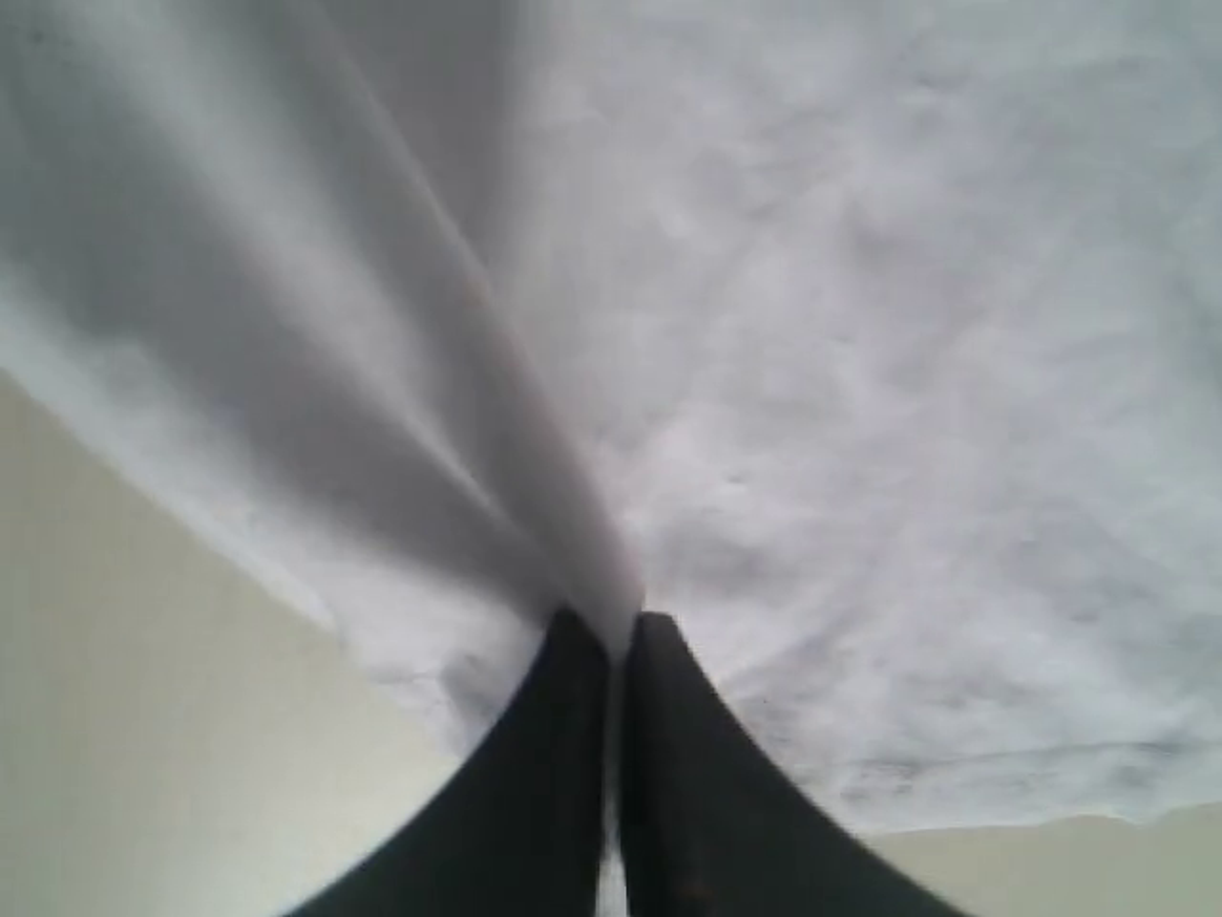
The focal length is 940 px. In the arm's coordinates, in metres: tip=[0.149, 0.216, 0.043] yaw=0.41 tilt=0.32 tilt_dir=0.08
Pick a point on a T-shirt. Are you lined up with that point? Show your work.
T-shirt: pixel (860, 381)
Spot straight below the gripper: (527, 496)
Error right in the picture ≈ 0.064 m
Error up in the picture ≈ 0.014 m
Picture right, in the arm's axes = (cos(yaw), sin(yaw)) = (cos(0.41), sin(0.41)) = (0.917, 0.399)
Picture up, in the arm's axes = (-sin(yaw), cos(yaw)) = (-0.399, 0.917)
Move = error right · picture right + error up · picture up = 0.064 · (0.917, 0.399) + 0.014 · (-0.399, 0.917) = (0.053, 0.038) m
Goal = tip + move = (0.149, 0.216) + (0.053, 0.038) = (0.202, 0.254) m
Length of the move = √(0.053² + 0.038²) = 0.065 m
Lined up (within 0.02 m)? 0.065 ≥ 0.02, so no
